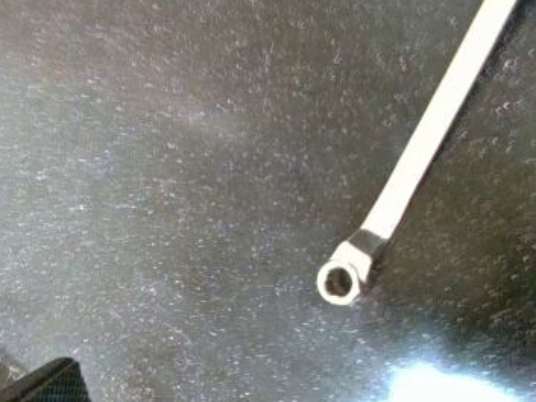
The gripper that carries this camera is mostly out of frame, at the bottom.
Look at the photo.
Aligning with the wrench located at column 436, row 123. Lateral correction? Vertical correction? A rough figure will do. right: 4 cm and up: 1 cm
Depth reading at the wrench located at column 436, row 123? A rough figure will do. about 20 cm
